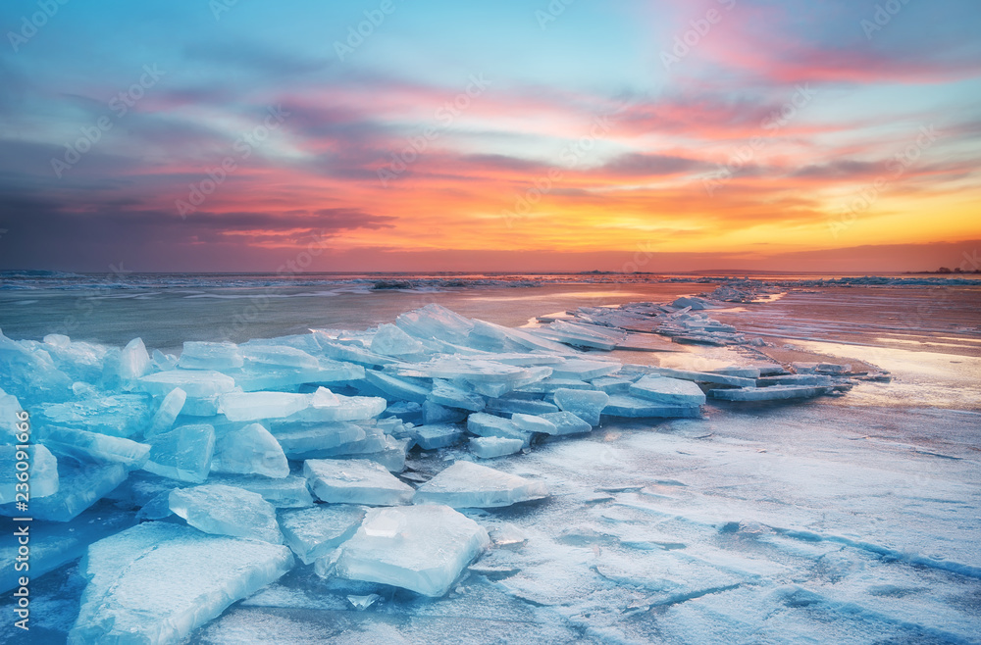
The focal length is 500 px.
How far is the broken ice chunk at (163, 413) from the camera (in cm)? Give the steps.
Endpoints: (178, 387), (149, 438)
True size: about 26.1 cm
Apparent size = sqrt((178 - 149)^2 + (438 - 387)^2) = 59 px
Depth = focal length * true size / apparent size = 500 * 26.1 / 59 = 221.2 cm
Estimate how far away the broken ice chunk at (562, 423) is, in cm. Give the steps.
Endpoints: (540, 414), (591, 429)
True size: about 35.2 cm
Apparent size = sqrt((591 - 540)^2 + (429 - 414)^2) = 53 px
Depth = focal length * true size / apparent size = 500 * 35.2 / 53 = 332.1 cm
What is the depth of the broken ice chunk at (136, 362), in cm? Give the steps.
Endpoints: (139, 337), (124, 387)
True size: about 28.7 cm
Apparent size = sqrt((139 - 124)^2 + (387 - 337)^2) = 52 px
Depth = focal length * true size / apparent size = 500 * 28.7 / 52 = 276.0 cm
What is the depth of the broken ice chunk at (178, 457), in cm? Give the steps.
Endpoints: (145, 442), (214, 442)
True size: about 28.5 cm
Apparent size = 214 - 145 = 69 px
Depth = focal length * true size / apparent size = 500 * 28.5 / 69 = 206.5 cm
